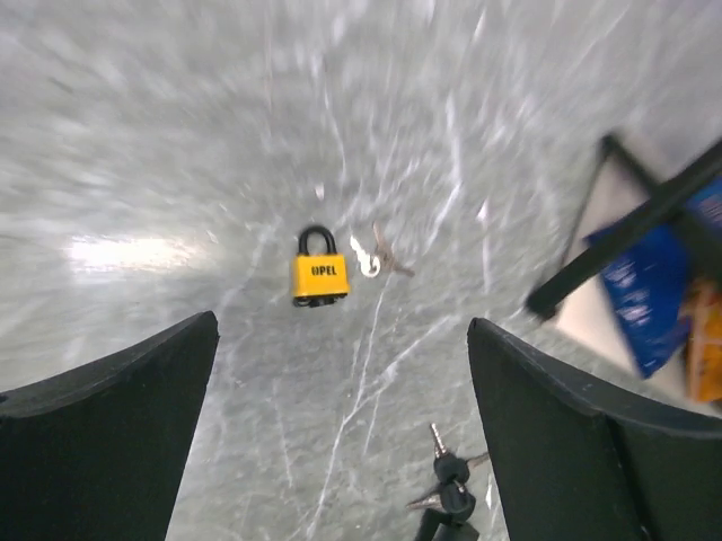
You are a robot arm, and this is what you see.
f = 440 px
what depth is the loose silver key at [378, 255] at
0.422 m
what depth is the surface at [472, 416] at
0.458 m
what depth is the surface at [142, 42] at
0.352 m
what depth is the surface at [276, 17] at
0.389 m
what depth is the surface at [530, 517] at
0.095 m
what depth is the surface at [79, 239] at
0.337 m
